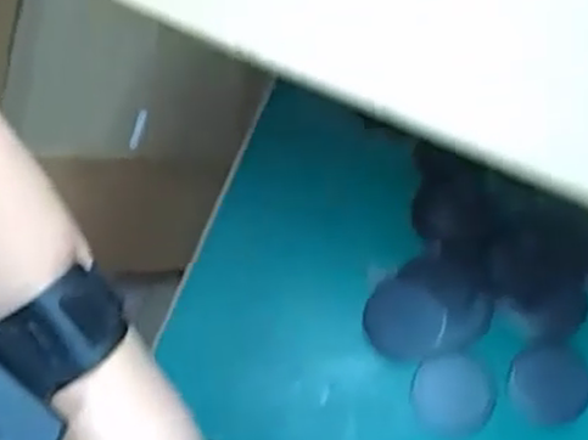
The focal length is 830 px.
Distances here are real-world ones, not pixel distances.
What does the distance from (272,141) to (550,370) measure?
9.30 inches

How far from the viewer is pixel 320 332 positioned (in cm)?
54.6

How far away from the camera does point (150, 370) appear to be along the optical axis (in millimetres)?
338

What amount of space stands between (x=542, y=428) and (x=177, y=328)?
24.4 centimetres

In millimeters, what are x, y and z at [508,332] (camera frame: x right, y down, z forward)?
(138, 72, 532)

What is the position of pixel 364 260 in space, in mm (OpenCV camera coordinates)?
(47, 27, 553)

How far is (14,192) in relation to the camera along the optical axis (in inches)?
12.26

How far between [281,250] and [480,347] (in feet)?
0.474

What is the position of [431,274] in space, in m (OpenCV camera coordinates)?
(0.091, 0.036, 0.546)

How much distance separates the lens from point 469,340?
20.91 inches

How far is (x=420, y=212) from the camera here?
1.815 feet

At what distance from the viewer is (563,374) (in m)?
0.530

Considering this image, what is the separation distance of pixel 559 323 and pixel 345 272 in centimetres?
14.3

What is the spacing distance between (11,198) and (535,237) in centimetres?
34.9

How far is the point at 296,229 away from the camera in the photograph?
56.3 centimetres

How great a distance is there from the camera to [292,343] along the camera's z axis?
54.7 centimetres

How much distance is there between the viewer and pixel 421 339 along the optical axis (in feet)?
1.729

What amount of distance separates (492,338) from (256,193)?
183 millimetres
